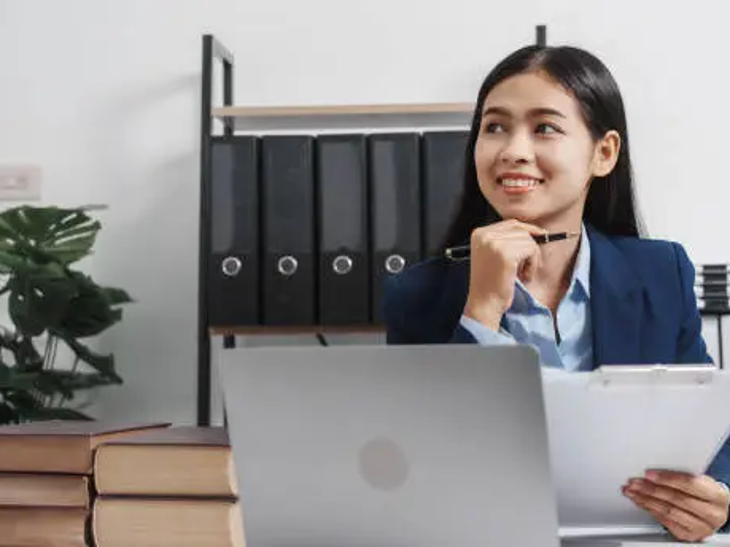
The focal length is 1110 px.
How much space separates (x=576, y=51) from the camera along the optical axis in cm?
138

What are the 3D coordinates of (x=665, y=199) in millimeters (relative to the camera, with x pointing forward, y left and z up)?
(2603, -709, 174)

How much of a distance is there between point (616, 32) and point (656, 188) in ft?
1.25

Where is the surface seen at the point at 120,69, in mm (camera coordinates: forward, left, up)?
(2706, 593, 495)

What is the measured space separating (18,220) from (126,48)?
0.59 m

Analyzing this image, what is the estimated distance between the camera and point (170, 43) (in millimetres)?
2701

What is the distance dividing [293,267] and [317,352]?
1.48 meters

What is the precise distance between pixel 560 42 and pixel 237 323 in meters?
1.03

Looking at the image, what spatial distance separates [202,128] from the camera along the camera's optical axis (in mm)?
2582

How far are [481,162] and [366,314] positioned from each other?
104 cm

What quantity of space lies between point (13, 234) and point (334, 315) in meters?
0.71

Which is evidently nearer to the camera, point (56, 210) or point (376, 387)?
point (376, 387)

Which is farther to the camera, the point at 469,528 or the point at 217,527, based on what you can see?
the point at 217,527

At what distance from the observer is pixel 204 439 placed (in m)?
1.16

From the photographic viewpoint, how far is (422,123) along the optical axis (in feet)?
8.34

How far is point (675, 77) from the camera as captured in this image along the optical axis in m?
2.61

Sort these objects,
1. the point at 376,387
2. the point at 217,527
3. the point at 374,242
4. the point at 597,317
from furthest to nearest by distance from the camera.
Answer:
the point at 374,242, the point at 597,317, the point at 217,527, the point at 376,387

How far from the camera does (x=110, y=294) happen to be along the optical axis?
2406 millimetres

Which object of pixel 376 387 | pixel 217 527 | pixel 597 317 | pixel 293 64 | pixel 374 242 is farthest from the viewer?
pixel 293 64

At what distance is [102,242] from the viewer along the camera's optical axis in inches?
106

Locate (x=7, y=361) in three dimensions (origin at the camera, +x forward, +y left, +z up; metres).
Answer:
(2.67, 0.85, -0.21)

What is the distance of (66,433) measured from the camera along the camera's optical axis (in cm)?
118
